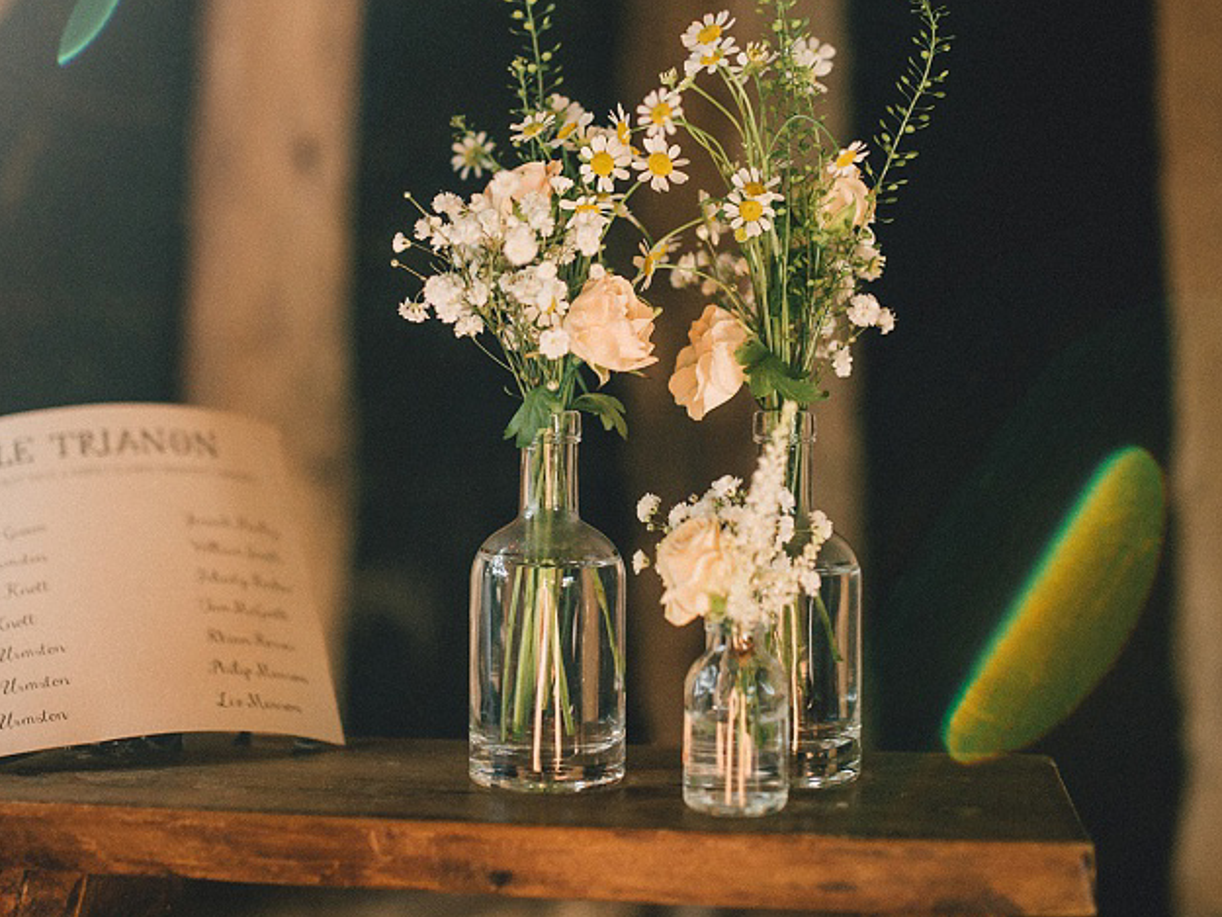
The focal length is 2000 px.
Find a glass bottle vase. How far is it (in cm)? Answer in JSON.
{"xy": [548, 636], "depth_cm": 82.6}
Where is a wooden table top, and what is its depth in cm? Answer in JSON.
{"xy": [505, 837], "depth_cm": 75.7}
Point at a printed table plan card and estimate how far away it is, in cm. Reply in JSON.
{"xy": [106, 585], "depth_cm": 86.6}
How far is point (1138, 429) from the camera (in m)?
0.968
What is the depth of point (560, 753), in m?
0.821
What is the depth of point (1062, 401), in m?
0.979
